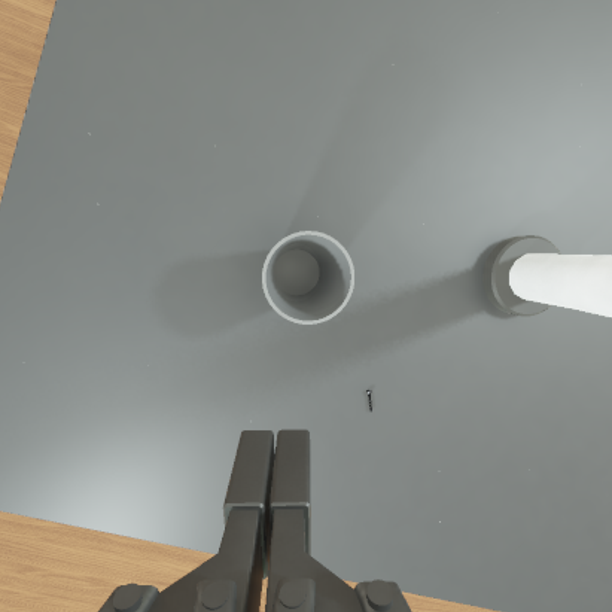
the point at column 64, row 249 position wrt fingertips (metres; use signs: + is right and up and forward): -0.228, 0.003, 0.298
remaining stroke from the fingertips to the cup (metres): 0.320
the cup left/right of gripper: right
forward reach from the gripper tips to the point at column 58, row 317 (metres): 0.283
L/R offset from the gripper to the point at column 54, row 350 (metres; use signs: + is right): -0.244
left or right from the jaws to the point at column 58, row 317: left
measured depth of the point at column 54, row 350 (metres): 0.410
